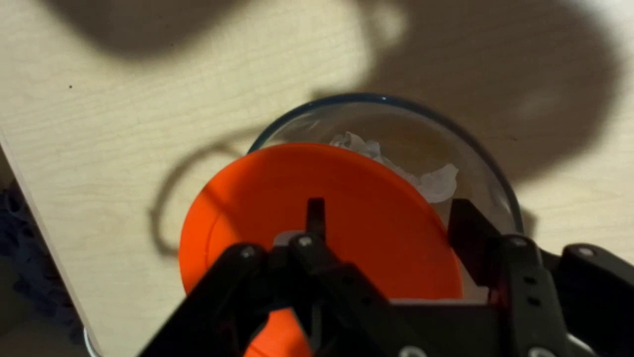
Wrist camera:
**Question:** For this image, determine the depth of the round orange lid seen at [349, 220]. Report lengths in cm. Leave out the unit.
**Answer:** 15.8

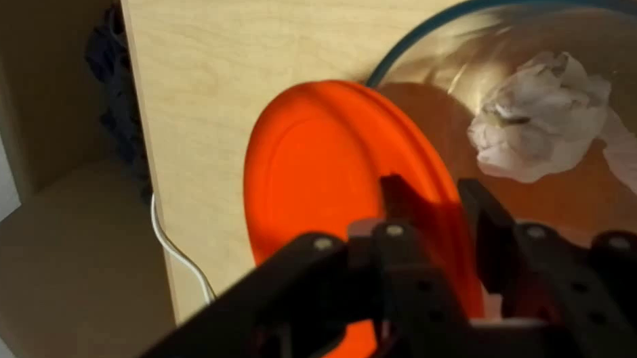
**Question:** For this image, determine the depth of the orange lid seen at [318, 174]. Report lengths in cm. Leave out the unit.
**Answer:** 21.8

